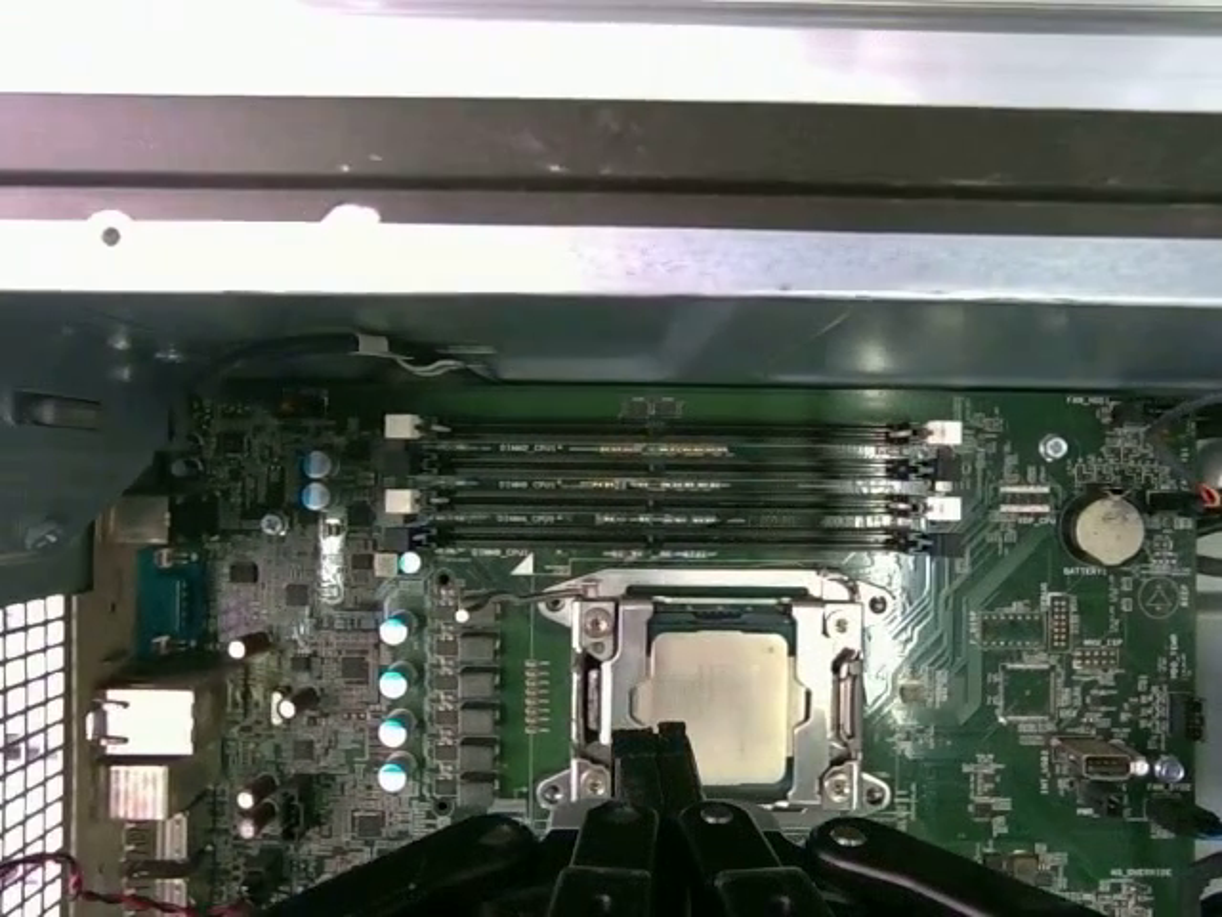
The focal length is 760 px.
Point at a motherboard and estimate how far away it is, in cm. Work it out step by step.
Pixel: (905, 606)
Endpoints: (142, 637), (1192, 655)
Apparent span = √((1192 − 142)² + (655 − 637)²) = 1050 px
Actual span ≈ 30.3 cm
Depth = focal length × actual span / apparent span = 760 × 30.3 / 1050 = 21.9 cm
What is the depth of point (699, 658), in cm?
21.2
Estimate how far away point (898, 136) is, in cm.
7.0
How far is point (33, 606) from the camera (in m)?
0.171
